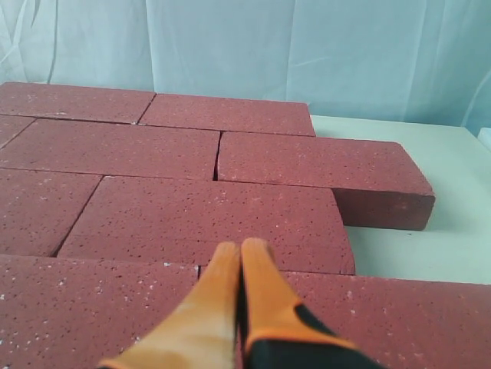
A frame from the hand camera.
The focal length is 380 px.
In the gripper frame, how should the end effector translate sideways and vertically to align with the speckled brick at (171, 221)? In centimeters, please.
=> 6.2 cm left, 8.9 cm down.
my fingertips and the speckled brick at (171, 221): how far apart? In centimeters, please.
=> About 22.6 cm.
